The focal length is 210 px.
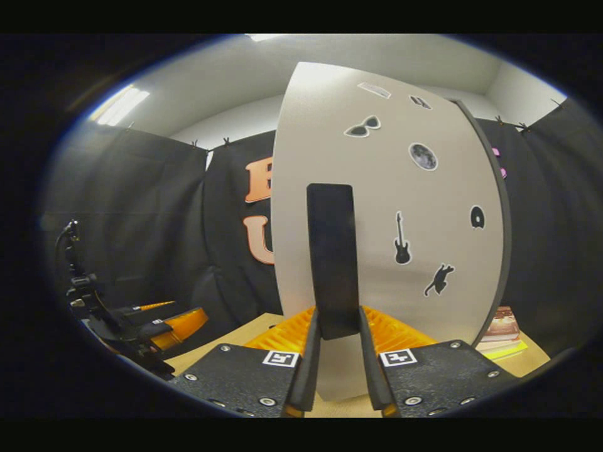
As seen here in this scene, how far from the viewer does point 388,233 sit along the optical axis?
15.8 cm

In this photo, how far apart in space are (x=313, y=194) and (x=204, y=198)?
107.9 centimetres

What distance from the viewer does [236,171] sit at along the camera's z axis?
3.394 feet

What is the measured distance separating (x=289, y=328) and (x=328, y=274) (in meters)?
0.049

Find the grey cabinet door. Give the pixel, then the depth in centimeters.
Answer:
(411, 207), 16.2 centimeters

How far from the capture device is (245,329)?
811mm

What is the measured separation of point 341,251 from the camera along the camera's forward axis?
0.131 m

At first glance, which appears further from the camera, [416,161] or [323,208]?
[416,161]

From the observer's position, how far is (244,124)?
6.596 ft

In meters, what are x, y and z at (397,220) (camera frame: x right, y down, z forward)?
(0.084, -0.006, 0.160)

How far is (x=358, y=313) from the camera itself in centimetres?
12.8

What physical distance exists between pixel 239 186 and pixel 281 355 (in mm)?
1055

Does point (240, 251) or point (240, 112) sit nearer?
point (240, 251)

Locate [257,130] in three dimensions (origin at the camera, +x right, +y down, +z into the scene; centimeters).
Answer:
(-54.3, -120.8, 198.7)

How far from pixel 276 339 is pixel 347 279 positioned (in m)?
0.067

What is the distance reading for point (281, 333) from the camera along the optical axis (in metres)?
0.100

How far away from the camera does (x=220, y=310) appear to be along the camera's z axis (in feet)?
3.243
